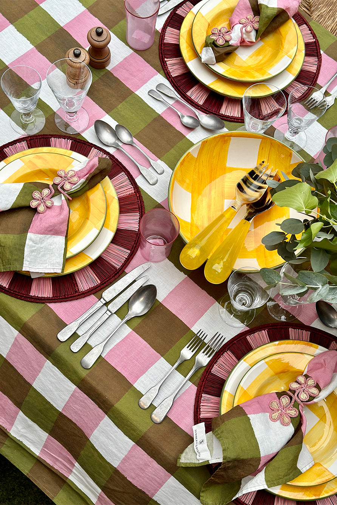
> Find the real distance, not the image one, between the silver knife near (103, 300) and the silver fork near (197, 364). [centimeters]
~22 cm
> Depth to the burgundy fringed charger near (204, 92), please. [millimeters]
Maybe 1461 mm.
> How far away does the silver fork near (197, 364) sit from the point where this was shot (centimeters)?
Somewhere near 126 cm.
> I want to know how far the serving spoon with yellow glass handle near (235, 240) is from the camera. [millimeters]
About 1253 mm.
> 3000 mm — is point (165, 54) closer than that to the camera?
Yes
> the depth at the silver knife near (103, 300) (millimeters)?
I'd say 1278 mm.
